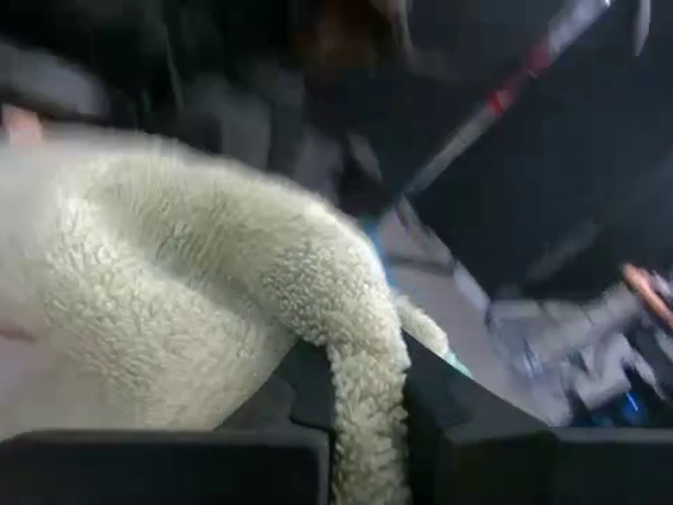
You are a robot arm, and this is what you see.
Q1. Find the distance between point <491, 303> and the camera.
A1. 278.5 centimeters

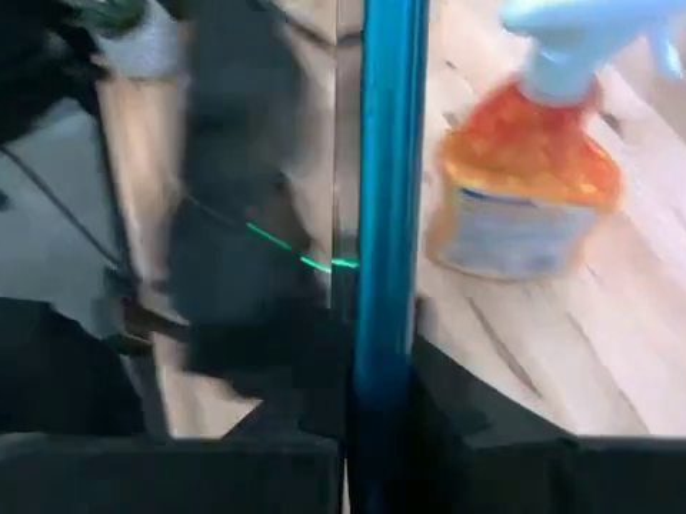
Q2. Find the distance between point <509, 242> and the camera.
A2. 34.7 centimeters

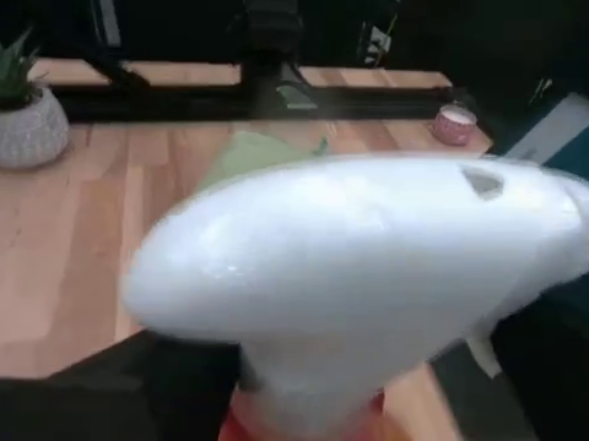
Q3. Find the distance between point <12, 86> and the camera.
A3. 40.9 centimeters

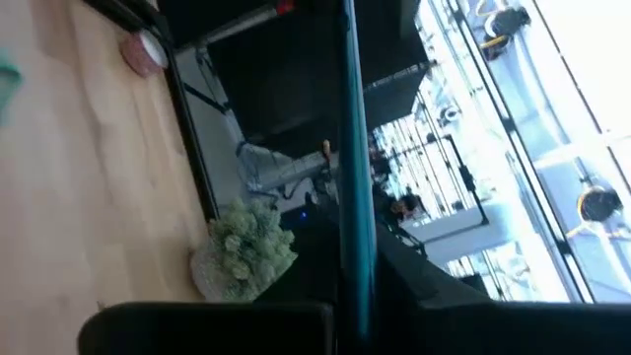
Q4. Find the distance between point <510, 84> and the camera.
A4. 309.9 centimeters

